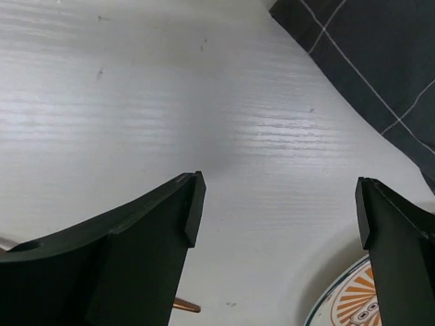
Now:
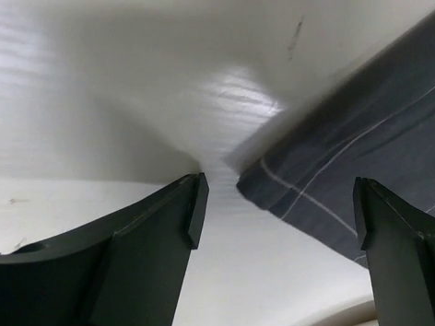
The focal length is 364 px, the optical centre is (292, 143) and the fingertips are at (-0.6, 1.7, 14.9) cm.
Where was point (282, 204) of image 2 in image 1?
[308, 37]
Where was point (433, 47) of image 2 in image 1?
out of view
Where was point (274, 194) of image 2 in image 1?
[300, 22]
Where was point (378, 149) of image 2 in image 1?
out of view
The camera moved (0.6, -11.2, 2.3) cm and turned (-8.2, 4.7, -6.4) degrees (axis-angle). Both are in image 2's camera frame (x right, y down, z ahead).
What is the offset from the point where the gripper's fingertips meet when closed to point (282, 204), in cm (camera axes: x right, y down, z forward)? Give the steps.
Same point in image 1: (308, 37)
Lens distortion: small
Without the rotation = (308, 37) rotated by (8.2, -4.7, 6.4) degrees = (294, -21)
Parallax in y = -21 - 204 = -225 px
Pixels from centre = -21 - 143 = -164 px
Depth = (focal length × move down - pixels from centre × move ahead) / parallax = (364 × (-11.2) - (-164) × 2.3) / (-225) = (-4076.8 - (-377.2)) / (-225) = -3699.6 / (-225) = 16.4 cm
Right of the camera = (x - centre x) × depth / focal length = (282 - 292) × 16.4 / 364 = -0.5 cm
Down from the camera = (y - centre y) × depth / focal length = (204 - 143) × 16.4 / 364 = 2.7 cm
From the fingertips = (right, down, depth) - fingertips = (-0.5, 2.7, 16.4) - (-0.6, 1.7, 14.9) = (0.1, 1.0, 1.5) cm
Is that point where the fingertips would close? no
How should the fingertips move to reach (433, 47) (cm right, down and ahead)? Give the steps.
Same point in image 1: out of view, so can't triangulate
Depth ≈ 14.1 cm
Right of the camera = (x - centre x) × depth / focal length = (433 - 292) × 14.1 / 364 = 5.5 cm
Down from the camera = (y - centre y) × depth / focal length = (47 - 143) × 14.1 / 364 = -3.7 cm
From the fingertips = (right, down, depth) - fingertips = (5.5, -3.7, 14.1) - (-0.6, 1.7, 14.9) = (6.1, -5.4, -0.8) cm
Is that point where the fingertips would close? no
